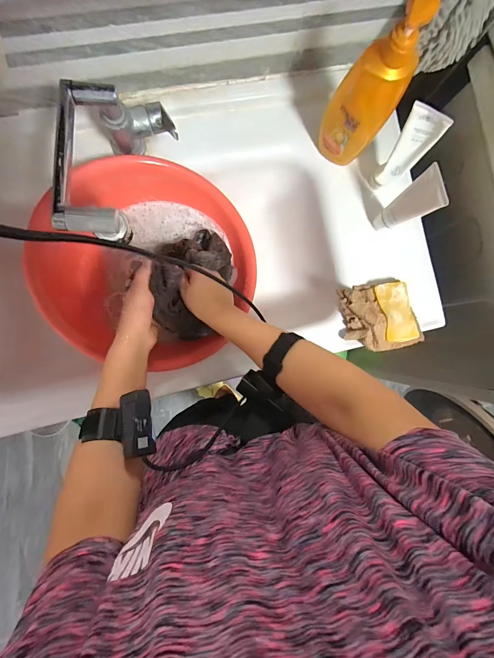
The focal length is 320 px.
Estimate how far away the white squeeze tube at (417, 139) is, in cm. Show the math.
Endpoints: (426, 104), (378, 188)
True size ≈ 15.7 cm
Apparent size = sqrt((426 - 378)^2 + (188 - 104)^2) = 97 px
Depth = focal length * true size / apparent size = 320 * 15.7 / 97 = 51.8 cm
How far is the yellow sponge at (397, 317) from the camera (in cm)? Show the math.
Endpoints: (389, 282), (406, 345)
True size ≈ 11.7 cm
Apparent size = sqrt((406 - 389)^2 + (345 - 282)^2) = 65 px
Depth = focal length * true size / apparent size = 320 * 11.7 / 65 = 57.6 cm
